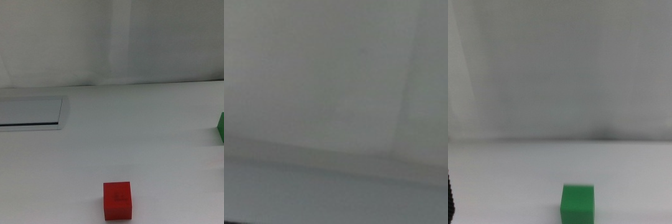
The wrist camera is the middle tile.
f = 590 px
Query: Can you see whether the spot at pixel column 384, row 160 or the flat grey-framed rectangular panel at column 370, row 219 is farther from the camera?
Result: the spot at pixel column 384, row 160
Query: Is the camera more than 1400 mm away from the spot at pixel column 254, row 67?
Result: no
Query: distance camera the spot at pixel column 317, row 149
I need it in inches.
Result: 23.0 in
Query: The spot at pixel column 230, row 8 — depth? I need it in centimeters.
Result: 53.5 cm
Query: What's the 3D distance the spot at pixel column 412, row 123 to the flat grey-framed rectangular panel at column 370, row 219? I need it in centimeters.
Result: 11.8 cm
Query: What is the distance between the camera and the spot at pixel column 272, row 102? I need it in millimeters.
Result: 572 mm
